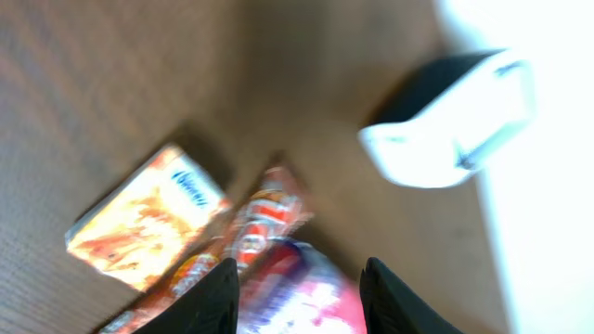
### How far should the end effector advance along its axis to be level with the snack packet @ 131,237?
2.4 inches

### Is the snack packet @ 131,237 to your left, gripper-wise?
yes

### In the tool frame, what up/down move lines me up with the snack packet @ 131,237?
down 1.4 inches

